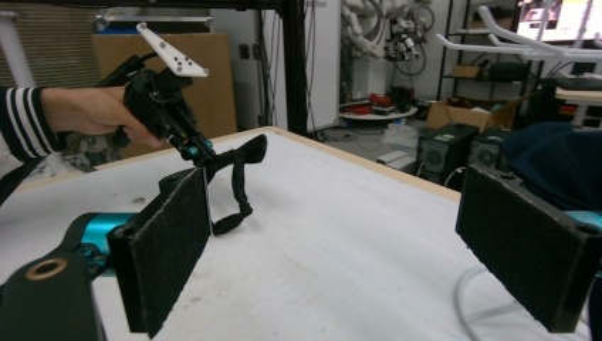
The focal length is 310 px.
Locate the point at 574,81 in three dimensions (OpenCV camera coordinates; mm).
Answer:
(1060, -342, 1191)

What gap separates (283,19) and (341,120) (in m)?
1.73

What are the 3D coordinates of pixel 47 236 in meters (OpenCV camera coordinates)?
(-0.316, 0.083, 0.380)

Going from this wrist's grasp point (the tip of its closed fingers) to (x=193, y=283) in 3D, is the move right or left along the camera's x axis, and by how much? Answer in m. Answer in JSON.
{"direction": "left", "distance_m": 0.114}

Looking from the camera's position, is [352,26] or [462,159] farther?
[352,26]

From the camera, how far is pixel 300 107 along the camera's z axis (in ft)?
5.06

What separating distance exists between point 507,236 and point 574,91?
1.43m

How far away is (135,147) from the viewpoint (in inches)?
72.68

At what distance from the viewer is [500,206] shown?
79mm

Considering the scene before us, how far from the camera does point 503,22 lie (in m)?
2.57

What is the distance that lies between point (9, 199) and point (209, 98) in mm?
1629

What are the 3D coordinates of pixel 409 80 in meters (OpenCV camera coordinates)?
(1.205, -0.997, 3.435)

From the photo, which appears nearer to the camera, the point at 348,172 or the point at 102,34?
the point at 348,172

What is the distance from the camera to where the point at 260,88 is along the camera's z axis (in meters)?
2.33

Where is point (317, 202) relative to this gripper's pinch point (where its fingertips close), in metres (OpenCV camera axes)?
(0.013, 0.040, 0.324)

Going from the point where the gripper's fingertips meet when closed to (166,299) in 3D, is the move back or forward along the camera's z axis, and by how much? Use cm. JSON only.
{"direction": "back", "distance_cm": 4.1}

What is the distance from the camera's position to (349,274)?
30.4cm

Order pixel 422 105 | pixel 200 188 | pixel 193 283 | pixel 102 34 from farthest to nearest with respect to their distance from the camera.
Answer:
pixel 422 105 > pixel 102 34 > pixel 193 283 > pixel 200 188

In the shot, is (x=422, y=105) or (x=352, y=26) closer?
(x=352, y=26)

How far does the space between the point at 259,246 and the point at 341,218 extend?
0.373 feet

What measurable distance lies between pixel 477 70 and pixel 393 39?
0.82 m

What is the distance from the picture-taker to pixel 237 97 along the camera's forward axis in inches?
101.15

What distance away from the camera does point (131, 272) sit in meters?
0.06

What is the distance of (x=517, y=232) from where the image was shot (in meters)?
0.07

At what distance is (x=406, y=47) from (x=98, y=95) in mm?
3006

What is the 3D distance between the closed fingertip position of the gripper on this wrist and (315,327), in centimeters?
18.5

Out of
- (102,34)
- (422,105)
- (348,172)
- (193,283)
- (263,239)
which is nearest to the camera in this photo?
(193,283)
